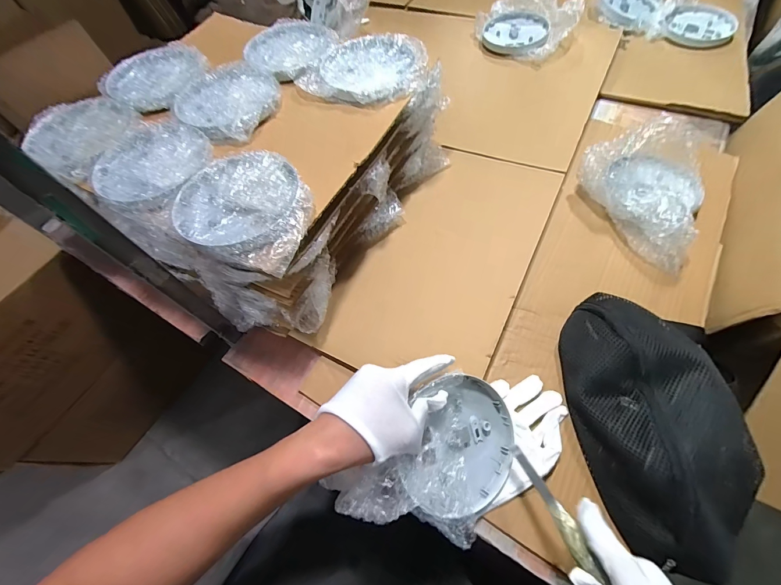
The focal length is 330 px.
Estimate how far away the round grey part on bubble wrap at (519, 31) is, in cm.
71.7
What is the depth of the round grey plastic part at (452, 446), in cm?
34.4
